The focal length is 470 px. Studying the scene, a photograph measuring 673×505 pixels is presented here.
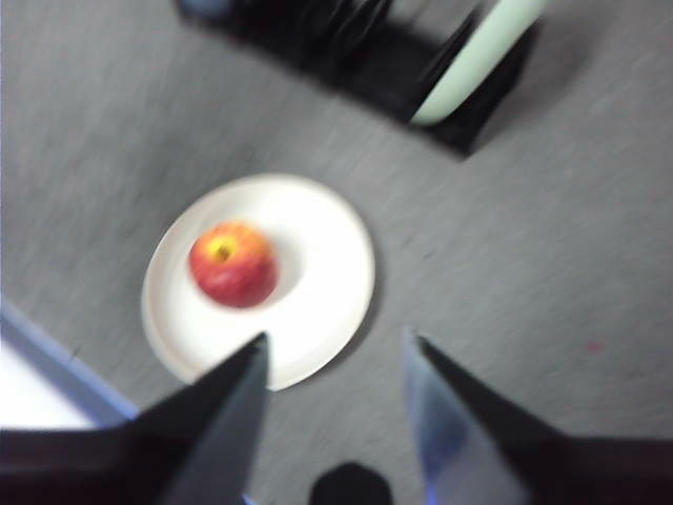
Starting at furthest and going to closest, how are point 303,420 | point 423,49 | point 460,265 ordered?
point 423,49, point 460,265, point 303,420

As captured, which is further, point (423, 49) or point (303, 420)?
point (423, 49)

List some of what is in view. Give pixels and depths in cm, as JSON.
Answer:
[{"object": "apple", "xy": [233, 264], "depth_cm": 37.9}, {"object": "rack", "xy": [347, 46], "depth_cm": 51.1}]

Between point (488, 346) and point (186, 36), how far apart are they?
0.51m

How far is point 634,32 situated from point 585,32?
58mm

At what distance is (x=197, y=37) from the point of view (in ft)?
1.93

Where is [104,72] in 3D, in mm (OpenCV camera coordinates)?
(-288, -215, 572)

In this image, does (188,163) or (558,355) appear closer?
(558,355)

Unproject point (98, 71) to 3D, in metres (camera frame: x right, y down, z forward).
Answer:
(-0.297, -0.217, 0.573)

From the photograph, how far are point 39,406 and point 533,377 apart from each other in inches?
16.30

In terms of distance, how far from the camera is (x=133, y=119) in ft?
1.76

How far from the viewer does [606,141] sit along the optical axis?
0.49 meters

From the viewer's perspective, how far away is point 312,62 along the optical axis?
0.52m

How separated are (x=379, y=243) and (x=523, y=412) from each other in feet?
1.21

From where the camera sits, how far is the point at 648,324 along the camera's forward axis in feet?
1.34

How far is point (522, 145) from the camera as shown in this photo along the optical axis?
497 millimetres

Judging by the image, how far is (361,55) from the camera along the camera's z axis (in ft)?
1.75

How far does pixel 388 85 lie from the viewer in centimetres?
51.3
